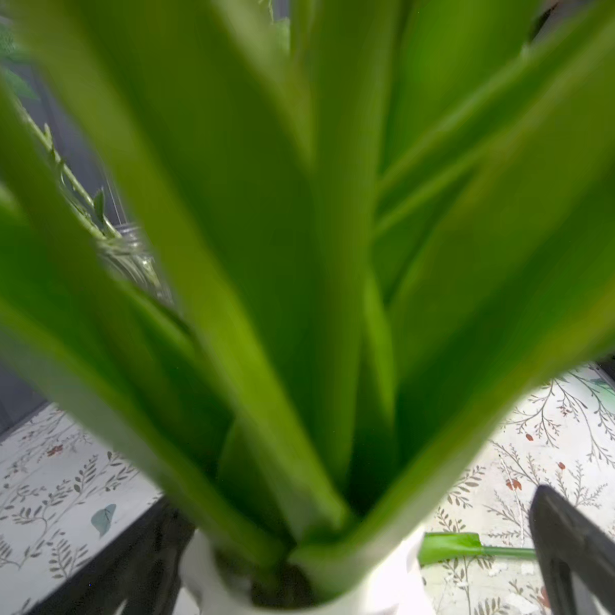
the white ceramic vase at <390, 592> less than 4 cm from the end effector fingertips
Yes.
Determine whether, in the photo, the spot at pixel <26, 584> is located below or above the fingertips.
Below.
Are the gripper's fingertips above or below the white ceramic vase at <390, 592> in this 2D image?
Above.
